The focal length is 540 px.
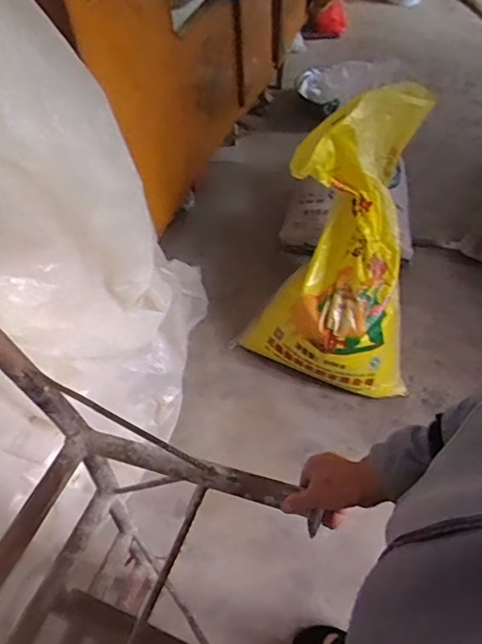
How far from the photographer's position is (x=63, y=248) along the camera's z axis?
105.3cm

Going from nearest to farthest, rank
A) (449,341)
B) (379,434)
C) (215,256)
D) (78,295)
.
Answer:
(78,295) < (379,434) < (449,341) < (215,256)

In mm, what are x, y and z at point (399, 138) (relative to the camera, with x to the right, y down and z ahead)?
(443, -513, 1536)

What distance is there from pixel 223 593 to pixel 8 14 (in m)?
1.27

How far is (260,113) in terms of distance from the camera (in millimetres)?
2532

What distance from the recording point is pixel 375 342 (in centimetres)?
147.2

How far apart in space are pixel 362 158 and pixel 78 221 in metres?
0.75

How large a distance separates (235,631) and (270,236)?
143.6 centimetres

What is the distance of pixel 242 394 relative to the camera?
65.37 inches

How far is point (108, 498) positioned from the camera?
860 millimetres

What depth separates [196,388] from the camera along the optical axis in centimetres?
164.3

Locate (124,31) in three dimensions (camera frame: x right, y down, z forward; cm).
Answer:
(-28.3, -70.5, 131.4)

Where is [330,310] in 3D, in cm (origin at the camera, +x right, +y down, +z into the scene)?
(24.1, -3.2, 146.3)

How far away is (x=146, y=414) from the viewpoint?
4.965ft

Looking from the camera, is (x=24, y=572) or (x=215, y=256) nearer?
(x=24, y=572)

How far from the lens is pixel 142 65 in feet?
4.78

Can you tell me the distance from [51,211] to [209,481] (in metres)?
0.59

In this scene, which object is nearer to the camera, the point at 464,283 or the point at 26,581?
the point at 26,581

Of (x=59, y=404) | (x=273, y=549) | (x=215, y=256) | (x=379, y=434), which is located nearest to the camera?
(x=59, y=404)

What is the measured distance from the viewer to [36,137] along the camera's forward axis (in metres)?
0.91

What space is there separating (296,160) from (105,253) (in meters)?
0.55

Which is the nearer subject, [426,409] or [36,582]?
[36,582]

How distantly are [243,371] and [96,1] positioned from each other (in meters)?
1.06
